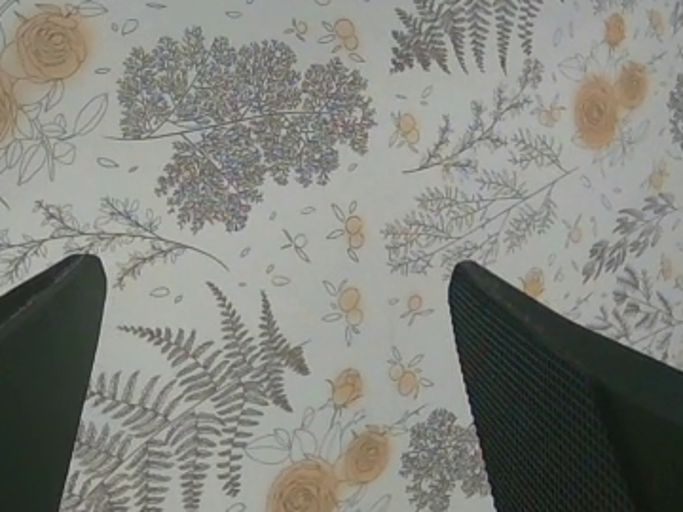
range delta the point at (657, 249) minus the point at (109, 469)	0.211 m
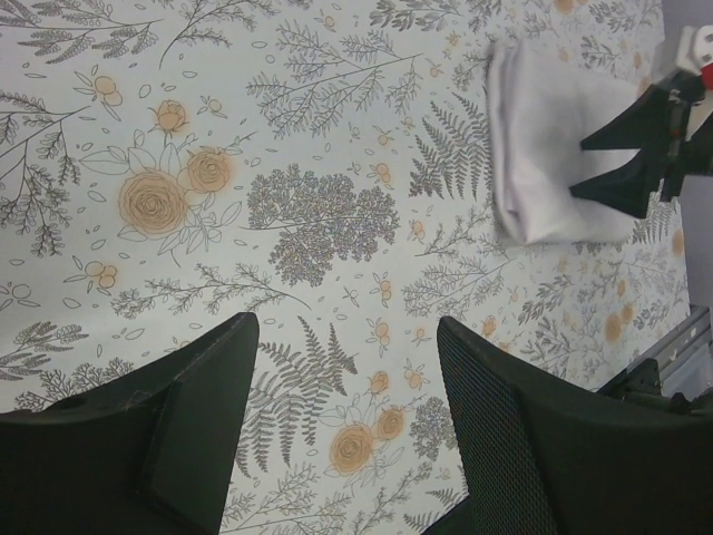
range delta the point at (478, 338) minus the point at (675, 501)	0.074 m
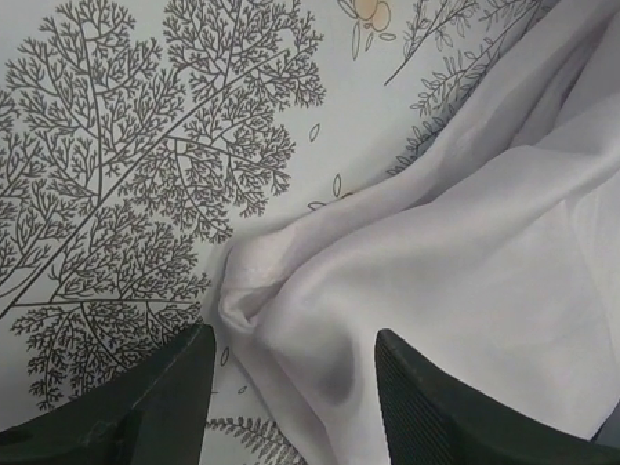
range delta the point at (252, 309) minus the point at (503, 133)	-0.070 m
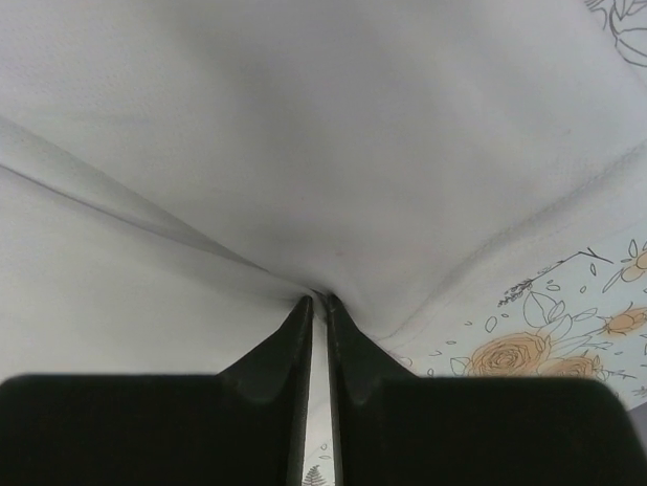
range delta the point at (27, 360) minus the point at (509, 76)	0.041 m
